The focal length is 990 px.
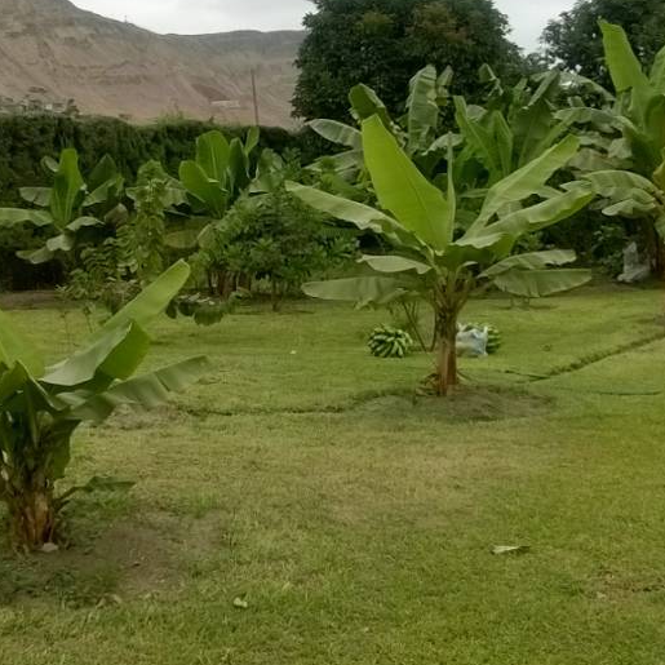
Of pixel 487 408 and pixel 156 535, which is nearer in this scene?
pixel 156 535

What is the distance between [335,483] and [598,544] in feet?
4.23

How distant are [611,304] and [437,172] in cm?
285

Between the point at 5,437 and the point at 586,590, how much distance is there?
1.98 m

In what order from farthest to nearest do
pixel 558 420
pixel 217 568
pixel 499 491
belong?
1. pixel 558 420
2. pixel 499 491
3. pixel 217 568

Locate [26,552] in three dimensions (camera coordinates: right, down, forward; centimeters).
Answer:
(-106, 76, 340)

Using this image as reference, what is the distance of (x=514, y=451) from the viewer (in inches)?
202

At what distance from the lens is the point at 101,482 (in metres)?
3.47

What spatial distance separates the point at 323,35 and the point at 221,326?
35.0 ft

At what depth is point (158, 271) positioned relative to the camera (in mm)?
9500

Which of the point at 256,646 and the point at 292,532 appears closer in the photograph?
the point at 256,646

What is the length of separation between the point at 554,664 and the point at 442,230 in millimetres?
3315

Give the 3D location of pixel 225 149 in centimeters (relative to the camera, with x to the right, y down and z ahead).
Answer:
(-148, -252, 1359)

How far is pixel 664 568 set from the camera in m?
3.41

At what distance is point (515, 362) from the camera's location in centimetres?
810

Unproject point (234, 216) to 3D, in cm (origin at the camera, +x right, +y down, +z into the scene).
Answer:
(-116, -137, 1168)

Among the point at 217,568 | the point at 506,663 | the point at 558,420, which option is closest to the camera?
the point at 506,663

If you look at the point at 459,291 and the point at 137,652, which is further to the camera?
the point at 459,291

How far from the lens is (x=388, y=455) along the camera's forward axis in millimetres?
5057

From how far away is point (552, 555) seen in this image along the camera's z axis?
3544 mm

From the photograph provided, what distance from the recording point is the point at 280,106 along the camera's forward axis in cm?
4405

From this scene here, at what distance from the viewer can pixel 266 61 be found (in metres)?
49.3

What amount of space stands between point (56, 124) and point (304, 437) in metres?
12.3
